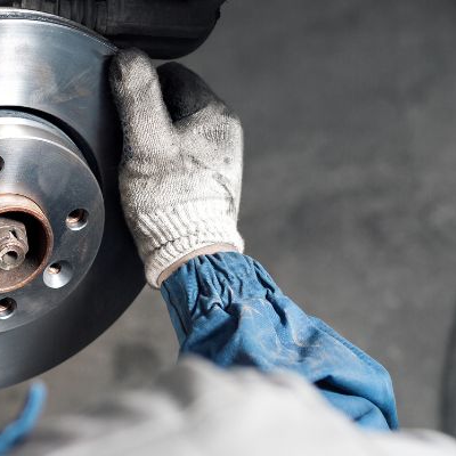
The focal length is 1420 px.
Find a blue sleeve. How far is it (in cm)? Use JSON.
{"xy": [273, 335], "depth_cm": 89.6}
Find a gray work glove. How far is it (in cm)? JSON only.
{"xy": [177, 162], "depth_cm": 96.9}
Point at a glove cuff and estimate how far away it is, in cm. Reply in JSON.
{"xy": [182, 234], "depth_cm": 96.4}
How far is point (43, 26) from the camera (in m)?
0.914
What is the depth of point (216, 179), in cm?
98.5
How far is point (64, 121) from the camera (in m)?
0.953
